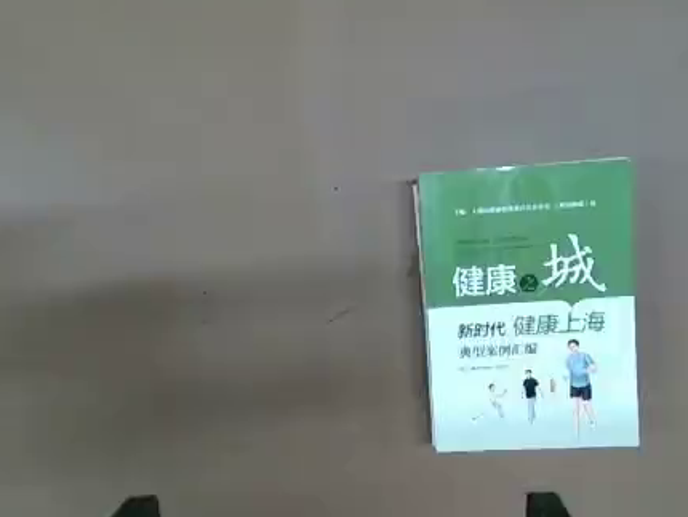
Prompt: How much distance separates the camera from the spot at (647, 508)?
Response: 54.7cm

Prompt: Tell me the distance between the camera and the green-and-white book near (530, 304).
Response: 50.8cm

Prompt: How far away does the spot at (325, 48) sit from the point where this was shot?
Response: 55.4cm

Prompt: If I'm looking through this camera, how far away is the spot at (424, 269)?
Response: 51.7cm

Prompt: If I'm looking through this camera, how far away is the spot at (204, 141)?
Response: 57.4cm

Prompt: Estimate the true distance between the spot at (204, 141) and the green-and-white book near (530, 304).
Response: 32.3cm

Prompt: Tell me the distance between the camera and the spot at (666, 477).
Response: 54.3cm

Prompt: Estimate the distance from the camera to the spot at (28, 138).
Response: 59.4cm

